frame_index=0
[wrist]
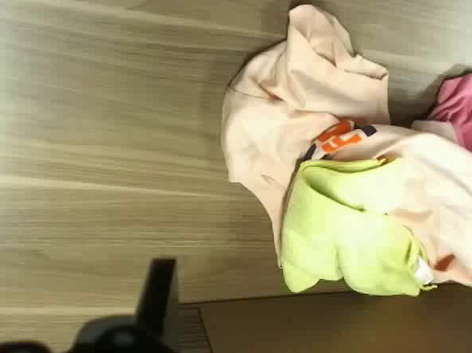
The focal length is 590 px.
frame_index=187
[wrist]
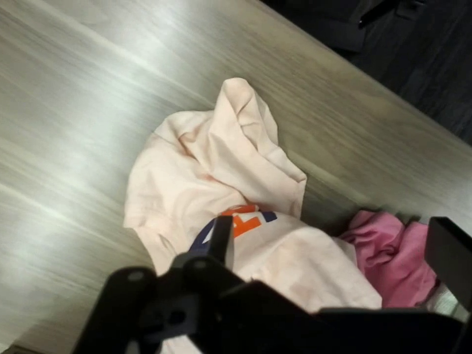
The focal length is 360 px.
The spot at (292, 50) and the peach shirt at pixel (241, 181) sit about 14.1 cm from each other.
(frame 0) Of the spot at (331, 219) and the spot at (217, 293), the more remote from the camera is the spot at (217, 293).
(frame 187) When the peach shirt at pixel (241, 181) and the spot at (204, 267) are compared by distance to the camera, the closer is the spot at (204, 267).
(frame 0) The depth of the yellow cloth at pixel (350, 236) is 60.3 cm.
